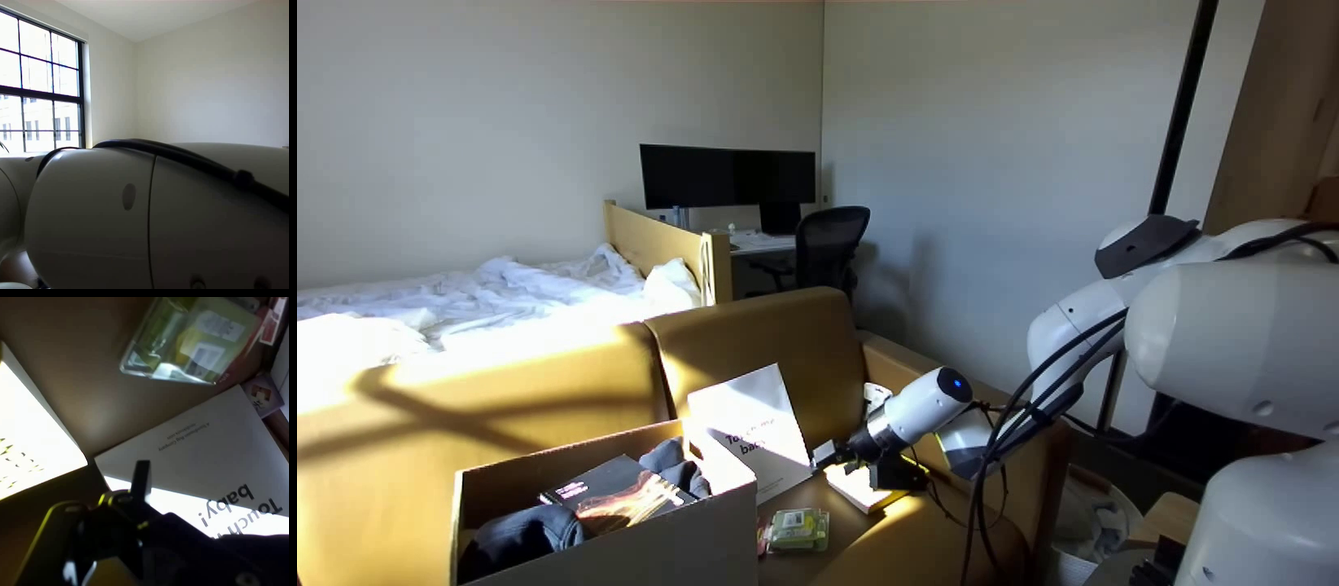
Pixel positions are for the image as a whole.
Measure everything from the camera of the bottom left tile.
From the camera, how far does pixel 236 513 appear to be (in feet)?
1.22

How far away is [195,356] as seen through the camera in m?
0.26

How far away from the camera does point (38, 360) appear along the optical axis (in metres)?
0.23

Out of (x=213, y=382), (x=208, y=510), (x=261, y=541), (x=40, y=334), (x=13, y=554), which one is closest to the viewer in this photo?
(x=261, y=541)

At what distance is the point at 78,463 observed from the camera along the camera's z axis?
0.958 ft

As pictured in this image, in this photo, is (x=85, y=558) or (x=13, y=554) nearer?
(x=85, y=558)

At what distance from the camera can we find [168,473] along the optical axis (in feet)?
1.25

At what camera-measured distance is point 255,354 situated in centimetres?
37.4

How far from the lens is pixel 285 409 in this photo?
0.44 m

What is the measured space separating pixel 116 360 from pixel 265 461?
253 millimetres

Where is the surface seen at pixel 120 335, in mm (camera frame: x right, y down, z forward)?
(-19, -85, 239)

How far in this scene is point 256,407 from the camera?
434 millimetres

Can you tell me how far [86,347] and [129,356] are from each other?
3.4 cm

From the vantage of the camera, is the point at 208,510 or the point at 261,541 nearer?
the point at 261,541

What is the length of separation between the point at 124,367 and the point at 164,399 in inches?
4.04

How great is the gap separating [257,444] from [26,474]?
0.957 feet

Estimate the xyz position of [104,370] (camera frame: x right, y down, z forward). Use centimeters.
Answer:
(-3.5, -6.2, 26.3)

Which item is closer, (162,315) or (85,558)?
(85,558)

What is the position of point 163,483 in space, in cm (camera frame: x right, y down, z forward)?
(2.5, 5.4, 37.6)

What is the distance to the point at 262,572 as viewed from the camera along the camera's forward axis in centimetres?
6.9

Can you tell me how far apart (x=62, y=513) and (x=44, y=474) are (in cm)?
18.4

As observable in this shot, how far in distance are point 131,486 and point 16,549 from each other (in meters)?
0.37

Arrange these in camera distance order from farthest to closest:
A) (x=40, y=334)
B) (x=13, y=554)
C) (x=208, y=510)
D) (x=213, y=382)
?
(x=13, y=554) → (x=208, y=510) → (x=213, y=382) → (x=40, y=334)
